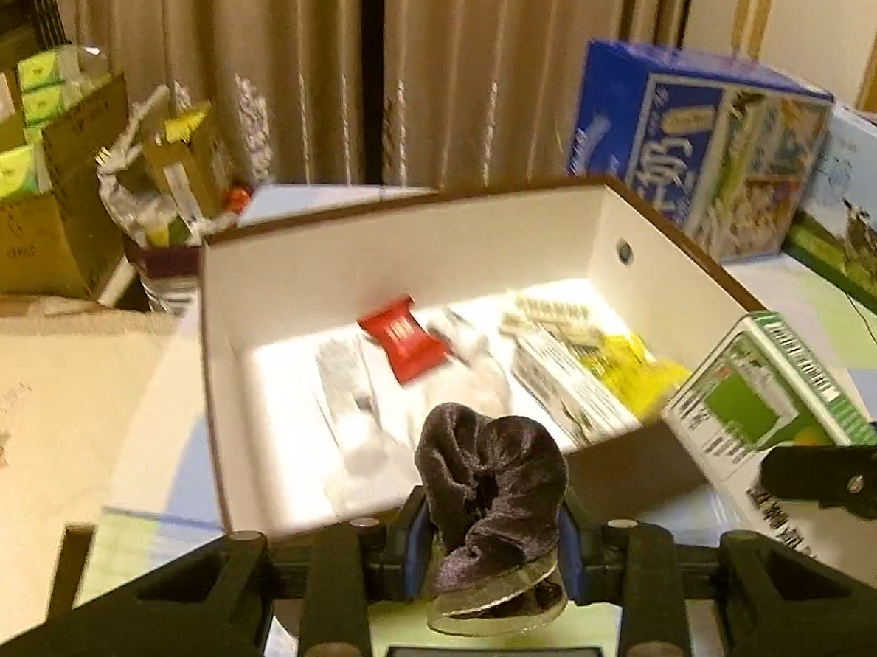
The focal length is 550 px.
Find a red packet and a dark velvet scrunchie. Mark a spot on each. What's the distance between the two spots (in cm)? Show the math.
Red packet: at (412, 352), depth ≈ 41.6 cm
Dark velvet scrunchie: at (494, 478), depth ≈ 14.1 cm
Gap across the image ≈ 7.4 cm
Depth gap = 41.6 - 14.1 = 27.5 cm
Straight-line distance = √(gap across the image² + depth gap²) = √(7.4² + 27.5²) = 28.5 cm
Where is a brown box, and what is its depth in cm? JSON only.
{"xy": [191, 172], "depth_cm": 87.7}
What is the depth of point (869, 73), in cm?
53.1
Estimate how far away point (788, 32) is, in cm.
71.4
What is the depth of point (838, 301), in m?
0.575
